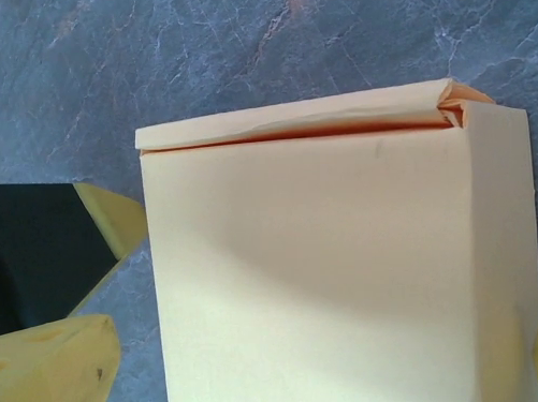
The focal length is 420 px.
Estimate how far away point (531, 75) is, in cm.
10.4
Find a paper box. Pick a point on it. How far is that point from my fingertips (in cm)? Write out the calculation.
Where the fingertips would meet: pixel (326, 335), depth ≈ 9.3 cm
Paper box: pixel (345, 242), depth ≈ 8.7 cm
Forward = object depth − fingertip depth = 8.7 − 9.3 = -0.6 cm
Right of the fingertips ≈ 0.4 cm
Down from the fingertips ≈ -2.2 cm
Straight-line distance = √(forward² + right² + down²) = √((-0.6)² + 0.4² + (-2.2)²) = 2.3 cm
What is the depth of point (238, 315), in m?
0.11
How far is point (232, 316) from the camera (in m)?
0.11
